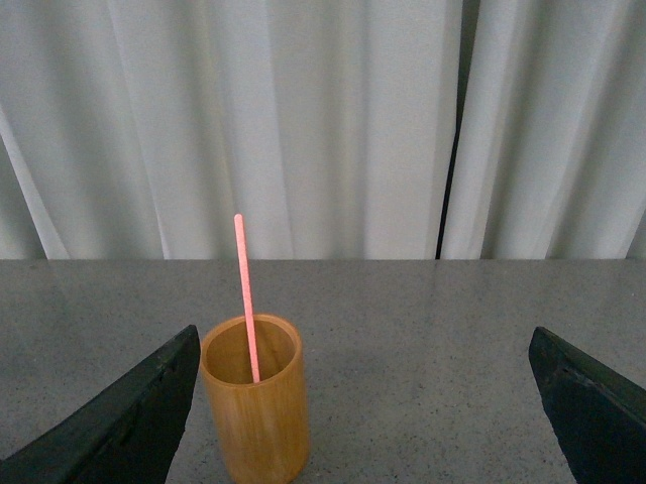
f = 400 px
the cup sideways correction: left 2in
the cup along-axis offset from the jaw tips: 4in
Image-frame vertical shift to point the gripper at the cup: down
